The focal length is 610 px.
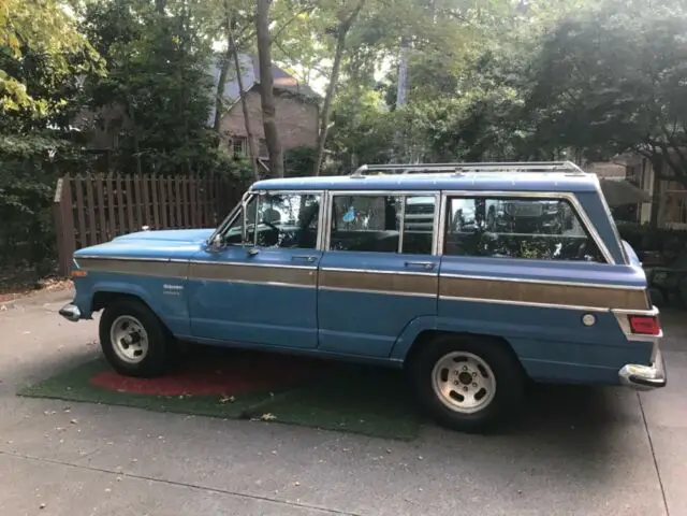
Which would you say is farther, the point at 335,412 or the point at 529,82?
the point at 529,82

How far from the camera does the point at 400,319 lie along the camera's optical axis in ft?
14.7

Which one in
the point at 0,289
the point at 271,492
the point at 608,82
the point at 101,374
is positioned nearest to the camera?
the point at 271,492

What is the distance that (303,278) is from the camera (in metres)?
4.80

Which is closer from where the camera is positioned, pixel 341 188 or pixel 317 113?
pixel 341 188

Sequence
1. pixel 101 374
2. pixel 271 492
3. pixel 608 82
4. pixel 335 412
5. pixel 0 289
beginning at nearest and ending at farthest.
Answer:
pixel 271 492, pixel 335 412, pixel 101 374, pixel 608 82, pixel 0 289

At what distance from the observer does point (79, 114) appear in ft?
46.9

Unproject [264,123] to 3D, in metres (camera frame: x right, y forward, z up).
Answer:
(-1.66, 12.77, 2.83)

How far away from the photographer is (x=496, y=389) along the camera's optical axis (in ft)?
14.1

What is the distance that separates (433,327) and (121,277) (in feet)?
9.61

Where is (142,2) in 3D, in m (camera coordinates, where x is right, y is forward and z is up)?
(-4.74, 14.31, 6.00)

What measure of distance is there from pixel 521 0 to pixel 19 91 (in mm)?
16931

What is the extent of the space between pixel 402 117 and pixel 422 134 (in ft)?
3.16

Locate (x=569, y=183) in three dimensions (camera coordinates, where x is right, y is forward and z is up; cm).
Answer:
(153, 413, 51)

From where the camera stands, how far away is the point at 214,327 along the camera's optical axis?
517 centimetres

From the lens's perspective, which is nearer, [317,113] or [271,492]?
[271,492]

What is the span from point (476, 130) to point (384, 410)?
1355 centimetres

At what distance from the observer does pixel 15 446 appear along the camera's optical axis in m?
4.34

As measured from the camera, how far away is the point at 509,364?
4.23 m

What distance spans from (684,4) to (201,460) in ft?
27.1

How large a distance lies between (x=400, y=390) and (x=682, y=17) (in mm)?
6366

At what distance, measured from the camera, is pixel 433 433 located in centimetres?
445

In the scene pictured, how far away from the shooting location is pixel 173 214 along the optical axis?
12539mm
